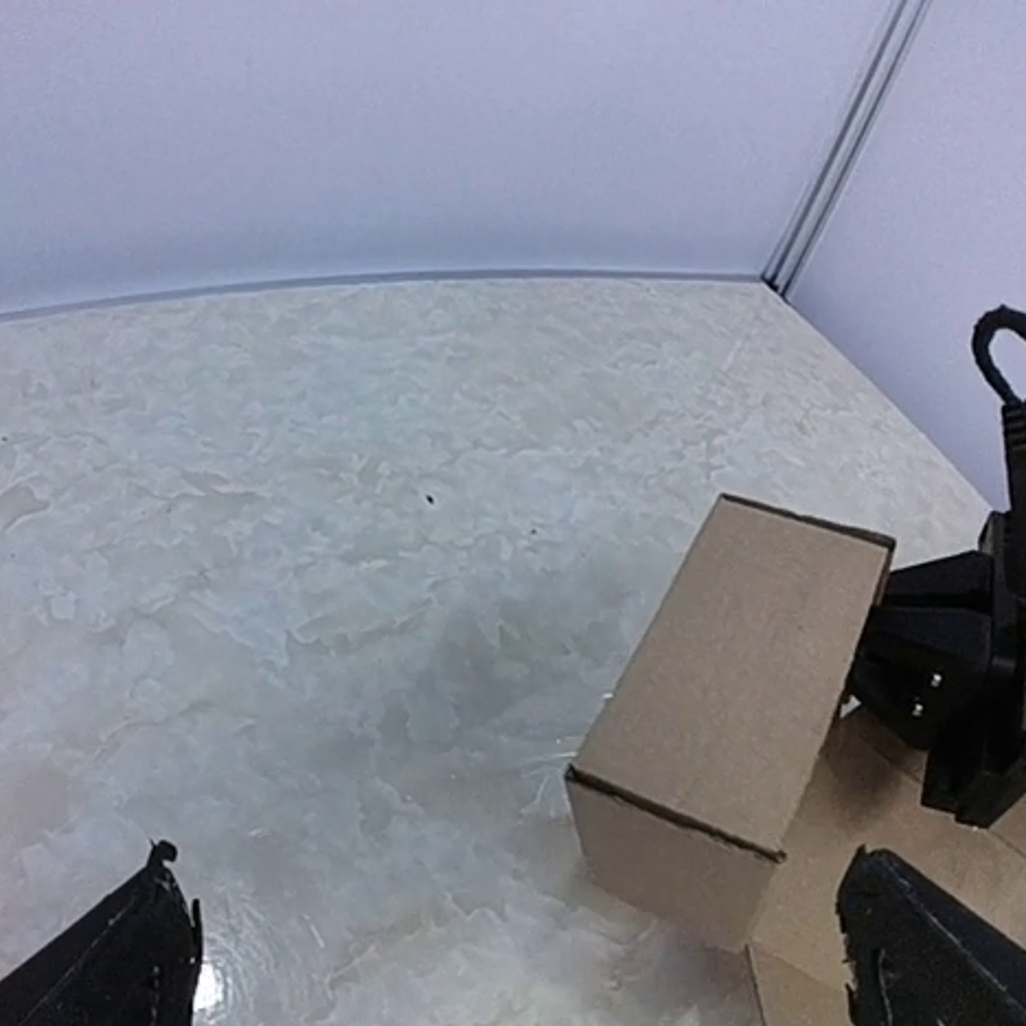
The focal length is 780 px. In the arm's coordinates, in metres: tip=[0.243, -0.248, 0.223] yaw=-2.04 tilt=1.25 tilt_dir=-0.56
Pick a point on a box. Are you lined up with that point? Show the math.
Box: at (726, 799)
Where the gripper would land, going straight down: below the image
Gap right in the image ≈ 0.070 m
Gap up in the image ≈ 0.047 m
Image right, in the arm's axes = (cos(yaw), sin(yaw)) = (cos(-2.04), sin(-2.04)) = (-0.452, -0.892)
Image up, in the arm's axes = (-sin(yaw), cos(yaw)) = (0.892, -0.452)
Move = gap right · image right + gap up · image up = 0.070 · (-0.452, -0.892) + 0.047 · (0.892, -0.452) = (0.010, -0.084) m
Goal = tip + move = (0.243, -0.248) + (0.010, -0.084) = (0.253, -0.332) m
Distance to move = √(0.010² + (-0.084)²) = 0.085 m
Lined up (within 0.02 m)? 0.085 ≥ 0.02, so no
